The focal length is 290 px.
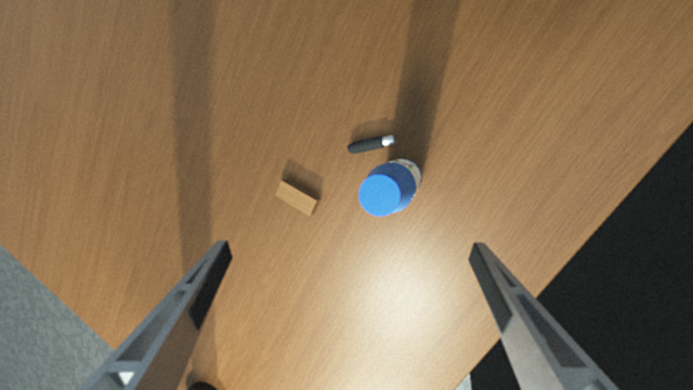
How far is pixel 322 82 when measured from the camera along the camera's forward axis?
33.9 centimetres

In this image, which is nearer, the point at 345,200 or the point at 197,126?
the point at 345,200

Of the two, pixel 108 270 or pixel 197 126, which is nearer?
pixel 197 126

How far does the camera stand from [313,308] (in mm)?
392

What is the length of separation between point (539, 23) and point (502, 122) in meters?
0.092

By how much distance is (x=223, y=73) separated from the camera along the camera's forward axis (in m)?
0.379

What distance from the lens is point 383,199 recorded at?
205mm

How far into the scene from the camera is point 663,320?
517mm

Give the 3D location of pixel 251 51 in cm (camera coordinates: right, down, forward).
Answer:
(-11.9, -18.0, 36.1)

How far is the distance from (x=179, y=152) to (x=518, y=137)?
1.435 ft

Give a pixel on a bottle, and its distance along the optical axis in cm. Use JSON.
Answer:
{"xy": [387, 189], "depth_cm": 20.3}

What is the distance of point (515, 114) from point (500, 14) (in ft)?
0.310

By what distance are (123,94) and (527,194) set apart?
1.849ft

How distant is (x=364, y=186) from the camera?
20.8cm

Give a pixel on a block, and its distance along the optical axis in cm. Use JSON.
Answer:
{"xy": [298, 197], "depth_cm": 35.6}

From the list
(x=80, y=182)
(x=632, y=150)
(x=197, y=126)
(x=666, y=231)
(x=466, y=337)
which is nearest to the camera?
(x=632, y=150)

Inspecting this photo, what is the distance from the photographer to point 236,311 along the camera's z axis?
0.436m

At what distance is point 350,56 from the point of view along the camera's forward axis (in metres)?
0.324

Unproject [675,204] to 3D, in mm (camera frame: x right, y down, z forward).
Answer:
(724, 20, 635)

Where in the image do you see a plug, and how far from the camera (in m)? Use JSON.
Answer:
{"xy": [370, 144], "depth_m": 0.318}
